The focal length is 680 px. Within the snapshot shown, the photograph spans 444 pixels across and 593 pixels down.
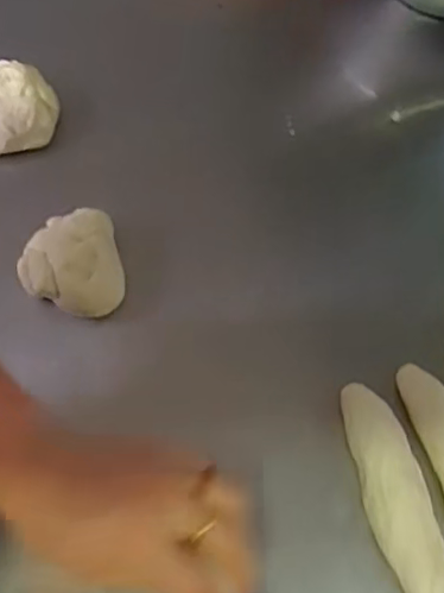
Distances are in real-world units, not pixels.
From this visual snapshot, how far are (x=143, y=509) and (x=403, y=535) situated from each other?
168mm

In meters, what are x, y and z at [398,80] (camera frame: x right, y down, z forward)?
(0.203, -0.249, 0.744)

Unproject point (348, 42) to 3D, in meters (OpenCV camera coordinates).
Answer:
(0.145, -0.292, 0.742)

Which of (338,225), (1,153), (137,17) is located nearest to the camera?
(1,153)

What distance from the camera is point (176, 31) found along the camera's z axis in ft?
2.474

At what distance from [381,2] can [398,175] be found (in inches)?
8.11

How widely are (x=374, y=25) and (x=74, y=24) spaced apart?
33.3 centimetres

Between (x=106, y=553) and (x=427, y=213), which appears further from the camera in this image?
(x=427, y=213)

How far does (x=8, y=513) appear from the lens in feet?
1.217

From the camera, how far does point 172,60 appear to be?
0.775 metres

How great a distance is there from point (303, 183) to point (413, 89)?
18.1cm

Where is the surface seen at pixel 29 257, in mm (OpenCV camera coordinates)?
(-139, -30, 505)

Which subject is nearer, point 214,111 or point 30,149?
point 30,149

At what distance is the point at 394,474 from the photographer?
444mm

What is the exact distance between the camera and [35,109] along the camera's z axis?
21.86 inches

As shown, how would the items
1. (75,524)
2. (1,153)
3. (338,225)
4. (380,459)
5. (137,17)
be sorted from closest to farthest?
1. (75,524)
2. (380,459)
3. (1,153)
4. (137,17)
5. (338,225)

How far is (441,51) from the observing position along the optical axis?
0.690 m

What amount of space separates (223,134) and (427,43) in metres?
0.269

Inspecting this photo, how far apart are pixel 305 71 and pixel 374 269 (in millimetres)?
258

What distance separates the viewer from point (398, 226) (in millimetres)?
822

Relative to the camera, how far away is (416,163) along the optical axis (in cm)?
78.4

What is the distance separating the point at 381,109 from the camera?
0.772m

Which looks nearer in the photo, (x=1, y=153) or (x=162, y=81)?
(x=1, y=153)
